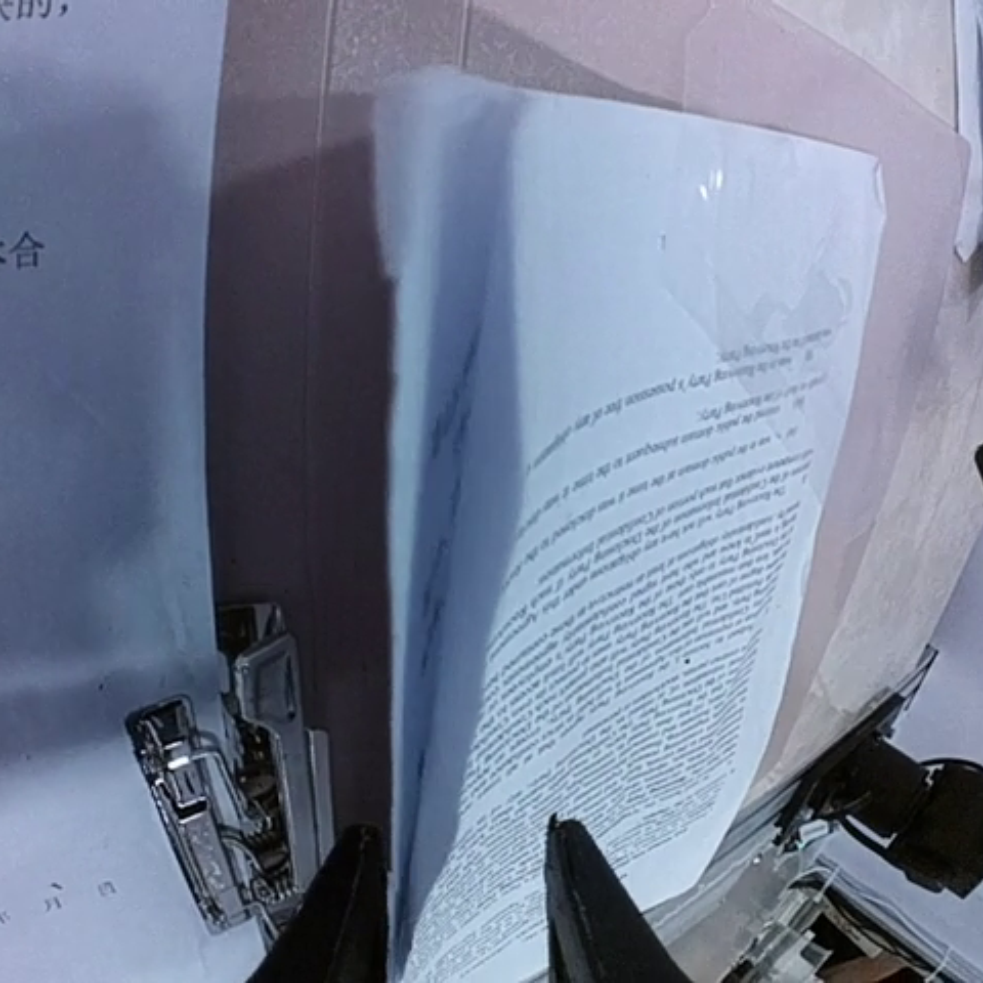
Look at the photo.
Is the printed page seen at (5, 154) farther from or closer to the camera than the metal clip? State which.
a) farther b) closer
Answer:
b)
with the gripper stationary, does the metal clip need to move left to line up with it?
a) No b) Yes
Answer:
a)
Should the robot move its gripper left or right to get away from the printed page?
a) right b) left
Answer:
a)
